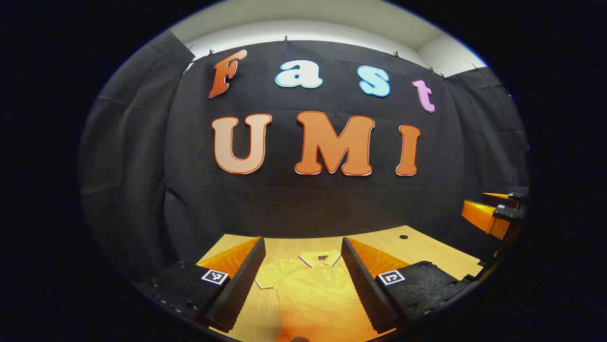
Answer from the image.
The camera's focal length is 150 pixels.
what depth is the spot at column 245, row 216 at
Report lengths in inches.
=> Around 28.3in.
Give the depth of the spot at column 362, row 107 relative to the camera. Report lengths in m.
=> It's roughly 0.640m from the lens.
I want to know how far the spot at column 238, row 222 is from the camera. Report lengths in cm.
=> It's roughly 71.9cm from the lens.
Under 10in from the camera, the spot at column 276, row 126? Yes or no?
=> No.
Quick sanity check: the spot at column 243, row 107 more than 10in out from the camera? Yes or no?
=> Yes.
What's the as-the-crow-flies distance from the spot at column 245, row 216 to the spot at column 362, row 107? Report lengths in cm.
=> My estimate is 86.0cm.
